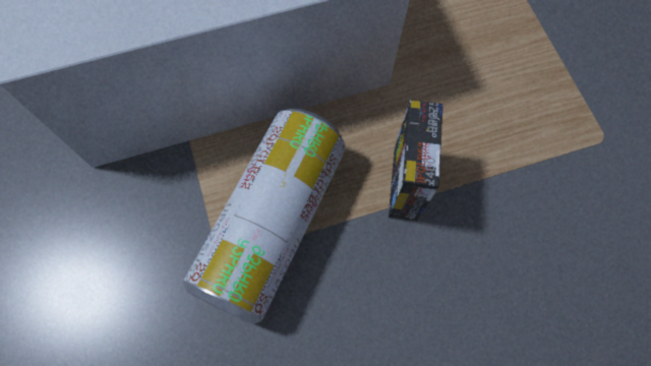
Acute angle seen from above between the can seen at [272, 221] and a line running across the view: 65 deg
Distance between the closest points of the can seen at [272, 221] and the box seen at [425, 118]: 35 mm
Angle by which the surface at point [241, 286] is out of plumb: 65 deg
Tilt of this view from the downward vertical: 21 deg
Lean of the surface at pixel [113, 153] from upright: 0 deg
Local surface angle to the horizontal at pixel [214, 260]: 23 deg
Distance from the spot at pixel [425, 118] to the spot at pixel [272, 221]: 111 mm
